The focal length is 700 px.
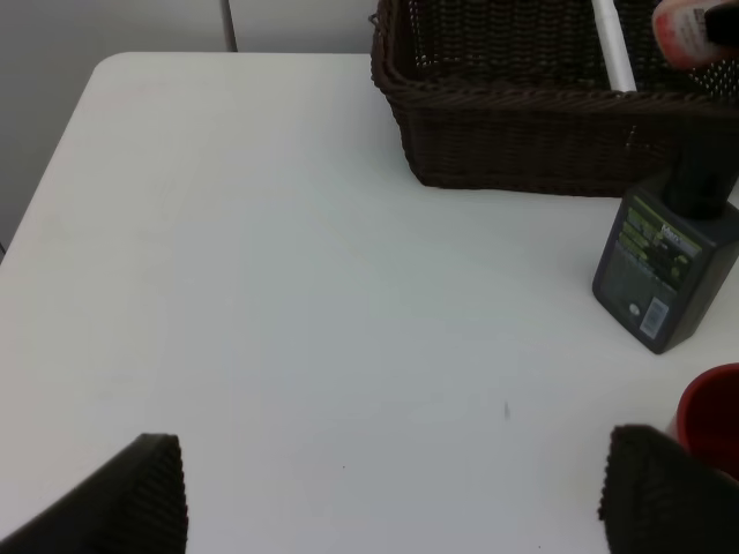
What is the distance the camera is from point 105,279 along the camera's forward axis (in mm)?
487

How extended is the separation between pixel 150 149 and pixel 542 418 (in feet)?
1.235

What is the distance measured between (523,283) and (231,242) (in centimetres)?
21.3

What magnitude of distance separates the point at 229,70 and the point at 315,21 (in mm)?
101

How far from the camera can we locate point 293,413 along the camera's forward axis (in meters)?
0.423

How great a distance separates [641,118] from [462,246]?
14.8 cm

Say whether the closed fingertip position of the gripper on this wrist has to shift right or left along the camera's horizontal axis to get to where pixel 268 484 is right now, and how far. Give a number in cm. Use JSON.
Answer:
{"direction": "left", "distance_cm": 6.4}

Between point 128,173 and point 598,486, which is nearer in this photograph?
point 598,486

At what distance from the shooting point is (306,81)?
2.124 feet

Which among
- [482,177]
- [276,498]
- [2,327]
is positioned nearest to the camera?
[276,498]

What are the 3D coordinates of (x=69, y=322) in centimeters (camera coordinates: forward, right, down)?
(46.2, -20.0, 2.7)

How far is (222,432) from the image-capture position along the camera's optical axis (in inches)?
16.31

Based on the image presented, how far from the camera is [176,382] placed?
1.426 ft

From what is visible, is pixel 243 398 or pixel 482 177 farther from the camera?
pixel 482 177

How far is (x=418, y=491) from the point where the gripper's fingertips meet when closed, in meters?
0.286

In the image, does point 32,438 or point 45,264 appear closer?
point 32,438

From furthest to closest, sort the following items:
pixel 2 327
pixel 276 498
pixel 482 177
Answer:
pixel 482 177 > pixel 2 327 > pixel 276 498

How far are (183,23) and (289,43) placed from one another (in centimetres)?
10.2

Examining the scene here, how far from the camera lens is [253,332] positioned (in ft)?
1.513

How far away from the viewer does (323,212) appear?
0.536m

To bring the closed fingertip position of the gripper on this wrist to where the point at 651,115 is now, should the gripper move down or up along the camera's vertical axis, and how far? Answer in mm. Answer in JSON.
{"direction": "up", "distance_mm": 139}

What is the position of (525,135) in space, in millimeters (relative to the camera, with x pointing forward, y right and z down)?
(499, 107, -104)

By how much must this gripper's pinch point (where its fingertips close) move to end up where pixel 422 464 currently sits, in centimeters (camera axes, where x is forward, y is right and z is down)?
(28.2, 2.3, 7.6)

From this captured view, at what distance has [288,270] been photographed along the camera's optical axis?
49.7cm

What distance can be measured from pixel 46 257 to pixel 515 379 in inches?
13.16

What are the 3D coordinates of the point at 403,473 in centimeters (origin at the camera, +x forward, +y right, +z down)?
(40.1, 1.6, 11.0)

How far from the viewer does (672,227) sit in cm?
38.9
